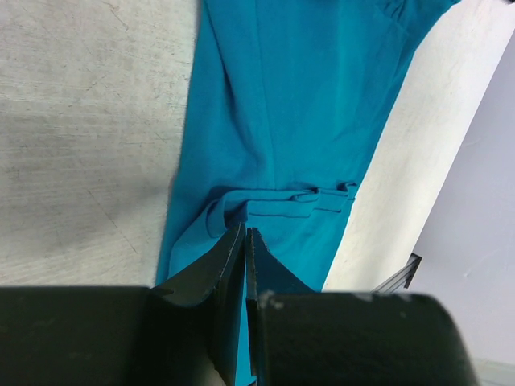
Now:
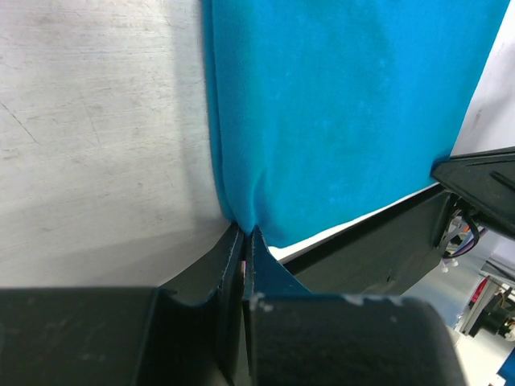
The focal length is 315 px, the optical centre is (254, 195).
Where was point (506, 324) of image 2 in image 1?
out of view
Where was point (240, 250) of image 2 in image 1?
on the gripper
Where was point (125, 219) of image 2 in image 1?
out of view
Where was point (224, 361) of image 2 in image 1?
on the gripper
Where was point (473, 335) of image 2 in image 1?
out of view
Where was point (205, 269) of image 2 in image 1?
on the gripper
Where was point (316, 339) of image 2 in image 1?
on the gripper
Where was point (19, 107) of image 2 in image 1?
out of view
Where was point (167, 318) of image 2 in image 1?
on the gripper
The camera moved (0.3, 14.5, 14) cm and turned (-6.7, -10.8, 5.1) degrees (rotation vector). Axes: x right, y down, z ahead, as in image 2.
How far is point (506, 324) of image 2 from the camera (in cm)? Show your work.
Same point in image 1: out of view, so can't triangulate
Depth by eye ≈ 118.0 cm
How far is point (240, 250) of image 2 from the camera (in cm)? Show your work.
Same point in image 1: it moves with the camera, so can't triangulate
Depth by eye ≈ 10.8 cm
